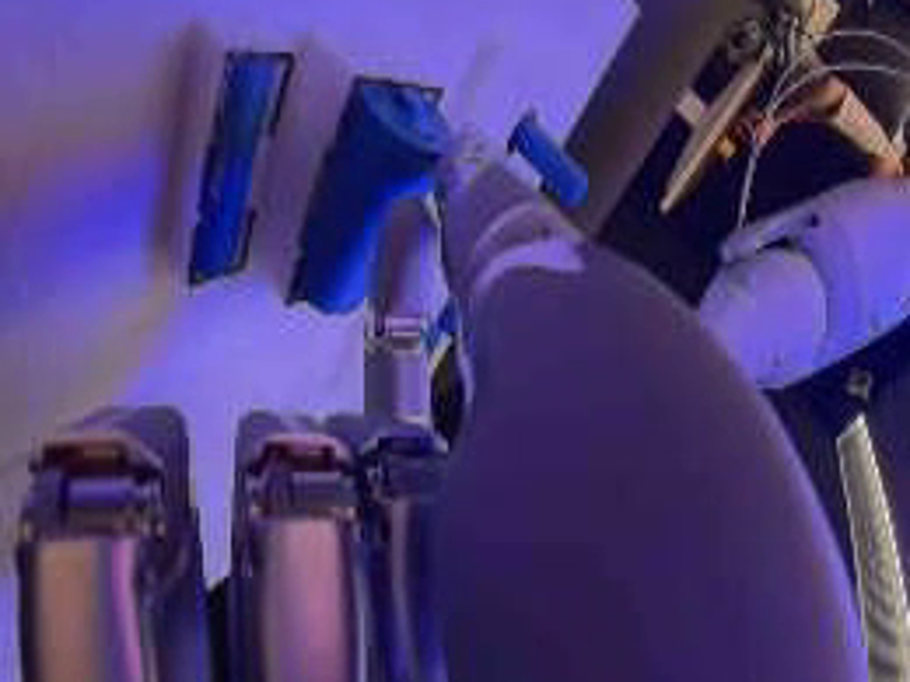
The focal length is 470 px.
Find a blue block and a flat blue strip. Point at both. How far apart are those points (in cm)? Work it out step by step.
Blue block: at (365, 197), depth ~ 12.6 cm
Flat blue strip: at (236, 166), depth ~ 11.0 cm
Gap across the image ~ 3.2 cm
Depth gap = 12.6 - 11.0 = 1.6 cm
Distance = sqrt(gap across the image**2 + depth gap**2) = sqrt(3.2**2 + 1.6**2) = 3.6 cm
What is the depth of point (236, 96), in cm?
9.8
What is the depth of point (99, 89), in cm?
7.5
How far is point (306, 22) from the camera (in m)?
0.107
